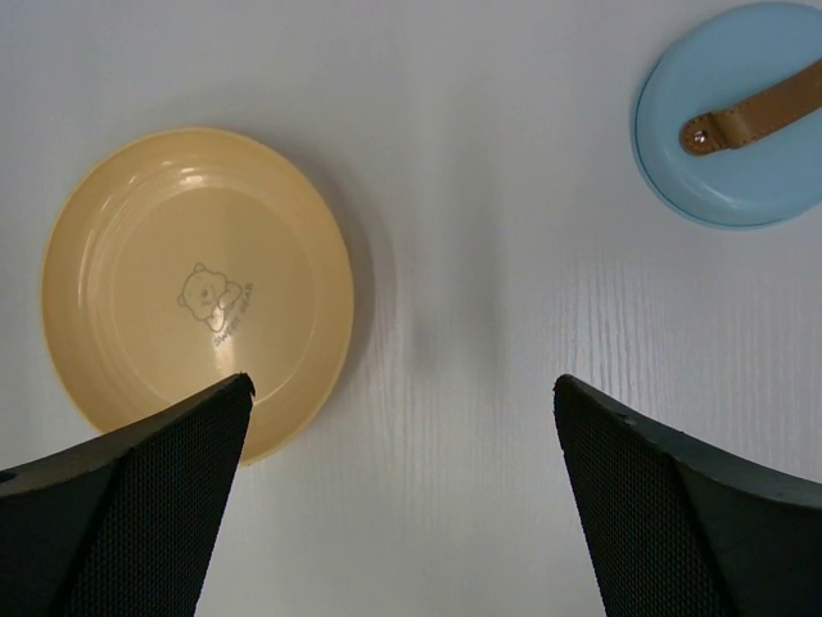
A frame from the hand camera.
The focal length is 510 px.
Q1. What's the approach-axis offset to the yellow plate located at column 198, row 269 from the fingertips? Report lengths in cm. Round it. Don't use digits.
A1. fourteen centimetres

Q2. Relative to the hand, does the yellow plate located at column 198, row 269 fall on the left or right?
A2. left

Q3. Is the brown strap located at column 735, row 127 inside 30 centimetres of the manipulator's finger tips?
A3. yep

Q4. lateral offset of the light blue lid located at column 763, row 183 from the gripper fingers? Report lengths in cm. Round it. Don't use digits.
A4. seventeen centimetres to the right

